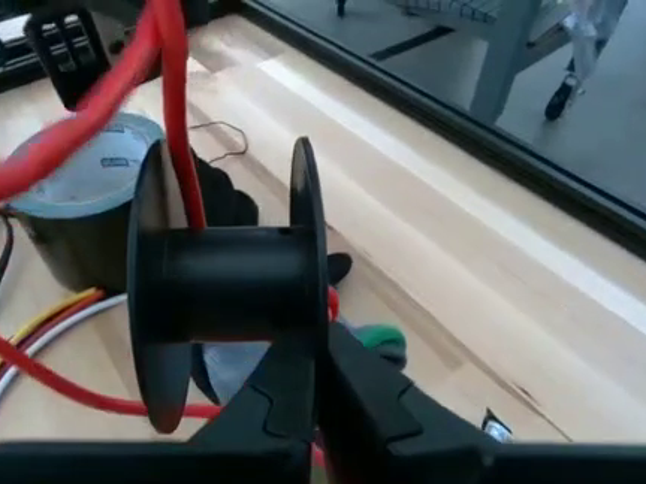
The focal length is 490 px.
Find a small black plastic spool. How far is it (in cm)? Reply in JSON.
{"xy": [226, 283], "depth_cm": 11.2}
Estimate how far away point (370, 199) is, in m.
0.368
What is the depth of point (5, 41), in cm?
54.5
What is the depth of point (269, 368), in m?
0.079
